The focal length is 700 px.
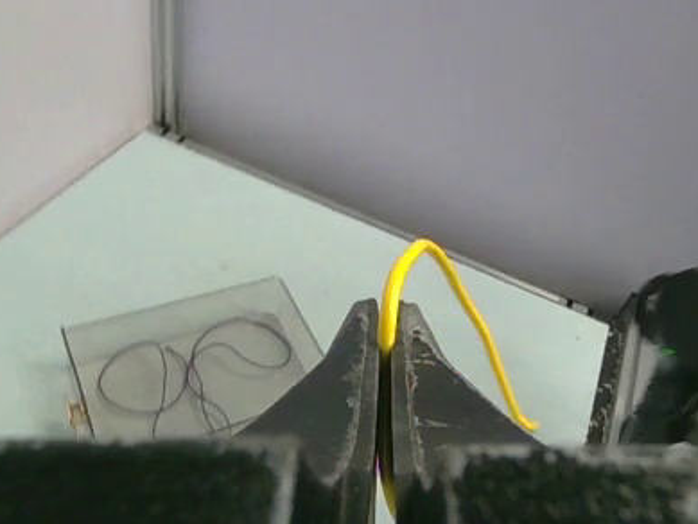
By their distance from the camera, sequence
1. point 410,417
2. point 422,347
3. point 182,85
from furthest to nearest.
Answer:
point 182,85, point 422,347, point 410,417

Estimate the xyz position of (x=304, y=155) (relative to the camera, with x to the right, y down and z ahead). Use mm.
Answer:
(-65, -157, 1030)

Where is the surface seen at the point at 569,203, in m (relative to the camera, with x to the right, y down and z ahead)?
(0.286, -0.076, 0.888)

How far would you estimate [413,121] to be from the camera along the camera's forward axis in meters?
0.915

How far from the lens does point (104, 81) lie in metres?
0.921

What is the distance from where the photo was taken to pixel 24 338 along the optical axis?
29.52 inches

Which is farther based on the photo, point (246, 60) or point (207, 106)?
point (207, 106)

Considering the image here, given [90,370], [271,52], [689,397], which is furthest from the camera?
[271,52]

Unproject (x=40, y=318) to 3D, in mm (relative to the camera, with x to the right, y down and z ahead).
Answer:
(-327, 59, 769)

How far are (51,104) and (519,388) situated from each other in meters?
0.643

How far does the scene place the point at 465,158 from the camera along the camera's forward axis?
0.916m

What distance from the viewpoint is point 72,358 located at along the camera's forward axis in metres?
0.713

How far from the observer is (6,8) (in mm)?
724

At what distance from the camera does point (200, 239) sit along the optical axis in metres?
0.891

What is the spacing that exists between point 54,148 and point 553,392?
0.672 meters

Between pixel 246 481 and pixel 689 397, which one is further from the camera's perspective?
pixel 689 397

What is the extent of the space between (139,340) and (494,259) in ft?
1.637

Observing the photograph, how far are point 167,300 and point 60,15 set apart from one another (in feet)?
1.128

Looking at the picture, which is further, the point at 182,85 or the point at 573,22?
the point at 182,85

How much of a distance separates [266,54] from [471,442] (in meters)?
0.933

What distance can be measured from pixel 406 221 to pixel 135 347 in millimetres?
433

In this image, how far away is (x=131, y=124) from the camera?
101.7cm

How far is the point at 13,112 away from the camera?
79.0cm
